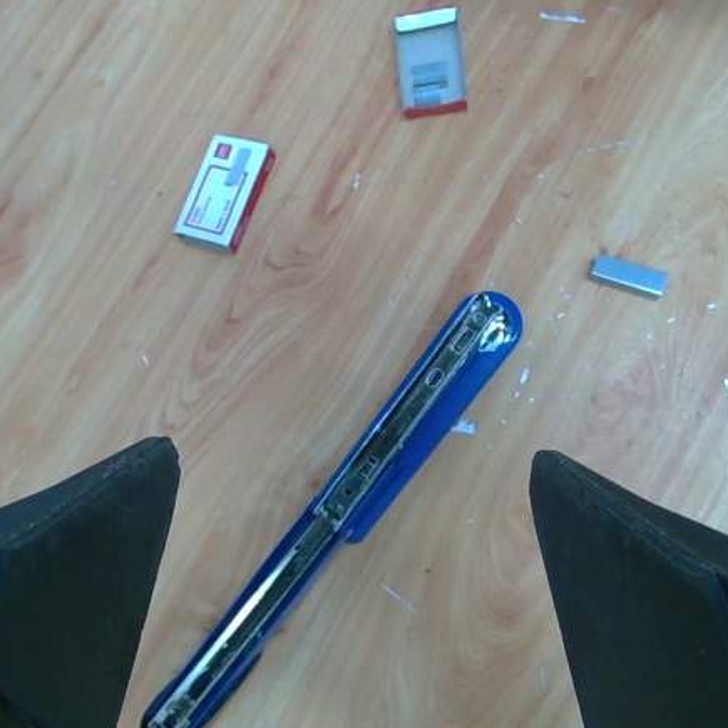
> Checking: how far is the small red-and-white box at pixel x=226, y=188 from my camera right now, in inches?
around 15.5in
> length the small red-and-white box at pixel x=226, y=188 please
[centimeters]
around 7.1cm
